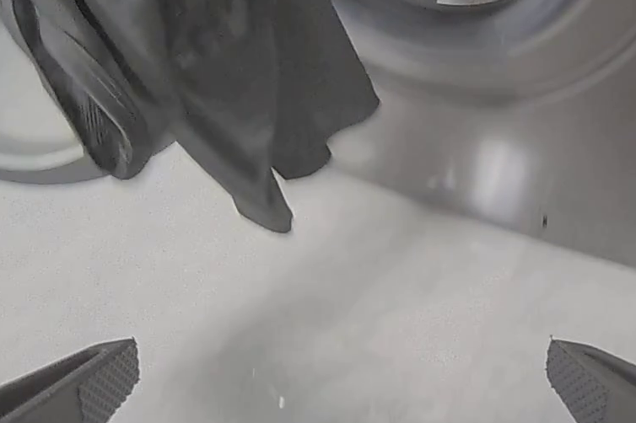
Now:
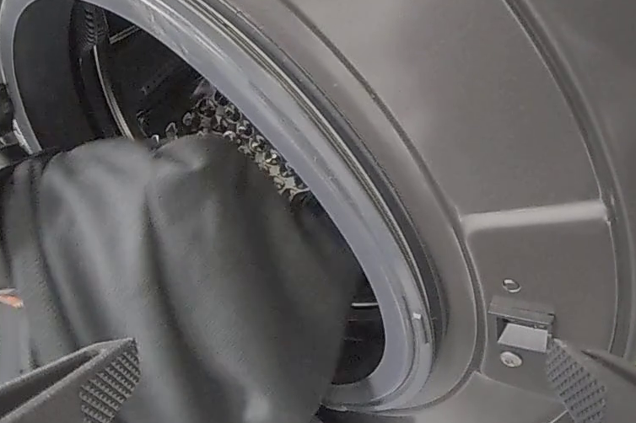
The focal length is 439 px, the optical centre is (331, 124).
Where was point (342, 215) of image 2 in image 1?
out of view
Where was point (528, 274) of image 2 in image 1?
out of view
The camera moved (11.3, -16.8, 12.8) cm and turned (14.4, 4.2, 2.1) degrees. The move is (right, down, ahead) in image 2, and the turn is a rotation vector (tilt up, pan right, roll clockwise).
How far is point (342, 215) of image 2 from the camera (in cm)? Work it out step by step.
Same point in image 1: out of view, so can't triangulate
Depth: about 14.0 cm
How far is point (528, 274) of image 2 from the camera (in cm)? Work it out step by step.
Same point in image 1: out of view, so can't triangulate
Depth: about 11.7 cm
